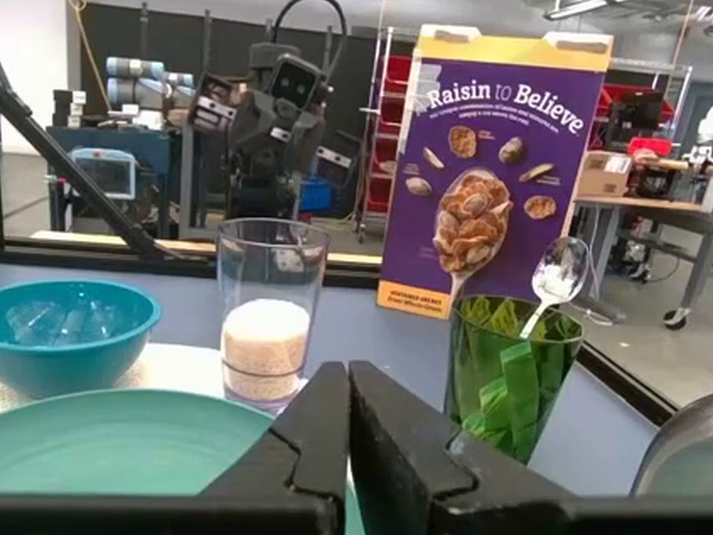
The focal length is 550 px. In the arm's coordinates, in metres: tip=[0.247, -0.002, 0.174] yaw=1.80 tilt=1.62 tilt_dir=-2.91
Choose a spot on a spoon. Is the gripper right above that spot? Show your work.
Spoon: pixel (555, 277)
Going straight down, the gripper lands: below the image
Gap right in the image: about 0.187 m
Gap up in the image: about 0.281 m
Image right, in the arm's axes = (cos(yaw), sin(yaw)) = (cos(1.80), sin(1.80)) = (-0.227, 0.974)
Image up, in the arm's axes = (-sin(yaw), cos(yaw)) = (-0.974, -0.227)
Move = gap right * image right + gap up * image up = 0.187 * (-0.227, 0.974) + 0.281 * (-0.974, -0.227) = (-0.316, 0.118) m
Goal = tip + move = (0.247, -0.002) + (-0.316, 0.118) = (-0.069, 0.116) m
Distance to move = sqrt((-0.316)^2 + 0.118^2) = 0.337 m
Lined up (within 0.02 m)? 0.337 >= 0.02, so no
